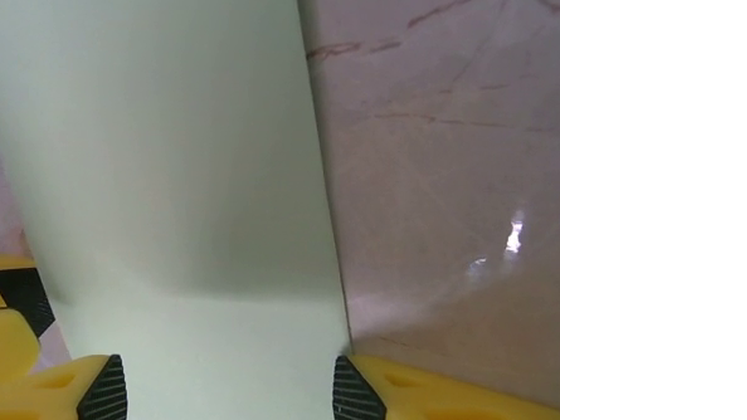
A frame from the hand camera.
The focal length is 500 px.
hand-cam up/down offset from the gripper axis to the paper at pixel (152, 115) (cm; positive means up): +4.3
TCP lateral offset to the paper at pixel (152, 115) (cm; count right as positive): -1.5
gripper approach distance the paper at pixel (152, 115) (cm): 2.5
